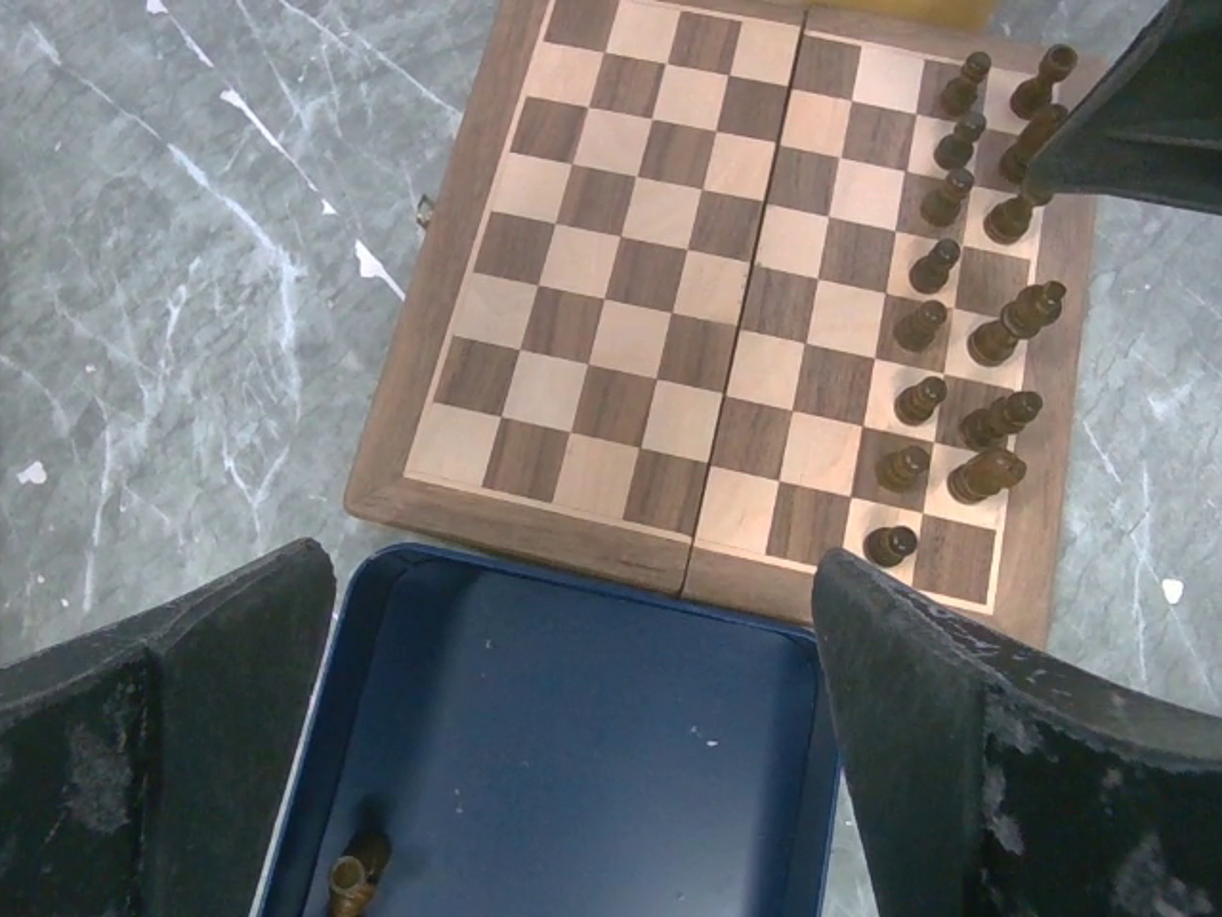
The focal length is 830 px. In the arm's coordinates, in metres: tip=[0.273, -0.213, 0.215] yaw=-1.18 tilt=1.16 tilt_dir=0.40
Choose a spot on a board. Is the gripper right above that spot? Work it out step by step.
Board: pixel (642, 377)
Going straight down, the gripper lands at: (596, 637)
Offset right in the image: about 0.019 m
Offset up in the image: about 0.106 m
Image right, in the arm's axes = (cos(yaw), sin(yaw)) = (cos(-1.18), sin(-1.18)) = (0.381, -0.925)
Image up, in the arm's axes = (-sin(yaw), cos(yaw)) = (0.925, 0.381)
Move = offset right * image right + offset up * image up = 0.019 * (0.381, -0.925) + 0.106 * (0.925, 0.381) = (0.105, 0.023) m
Goal = tip + move = (0.273, -0.213) + (0.105, 0.023) = (0.378, -0.190) m
Length of the move = sqrt(0.105^2 + 0.023^2) = 0.107 m
Lined up (within 0.02 m)? 0.107 >= 0.02, so no
